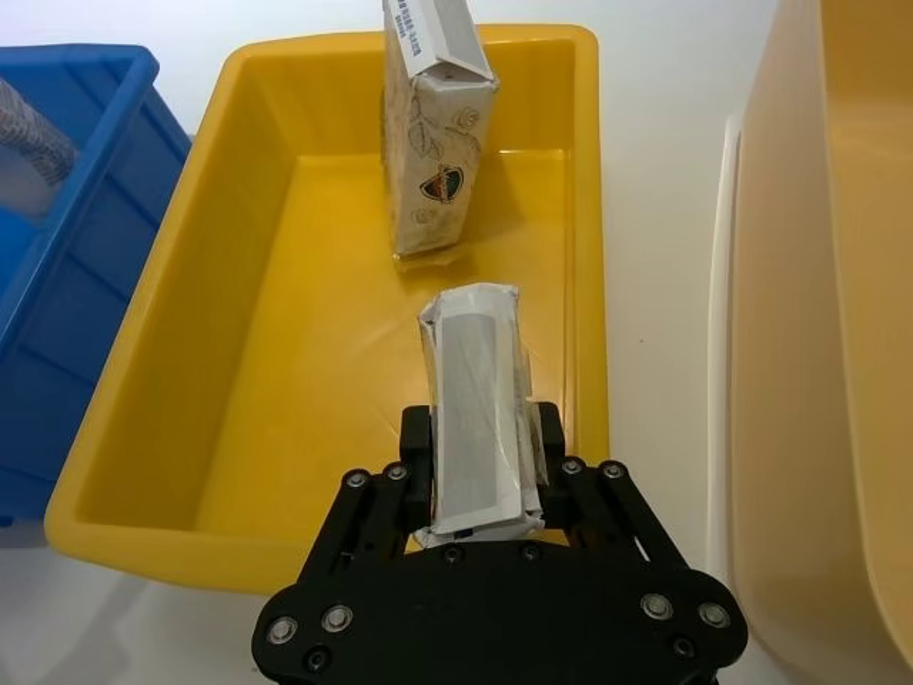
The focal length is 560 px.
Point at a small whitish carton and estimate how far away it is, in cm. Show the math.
Position in the image: (477, 357)
Opposite edges: (433, 414), (539, 414)
Size in pixels = 539 - 433 = 106 px
Actual size ≈ 3.0 cm
Distance = focal length × actual size / size in pixels = 560 × 3.0 / 106 = 15.8 cm
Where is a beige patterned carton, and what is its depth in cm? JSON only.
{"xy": [435, 159], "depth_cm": 22.7}
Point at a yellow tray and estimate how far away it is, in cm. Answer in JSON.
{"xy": [300, 387], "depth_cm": 26.7}
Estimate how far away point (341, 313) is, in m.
0.281
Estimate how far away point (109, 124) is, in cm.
26.2
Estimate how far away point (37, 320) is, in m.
0.234
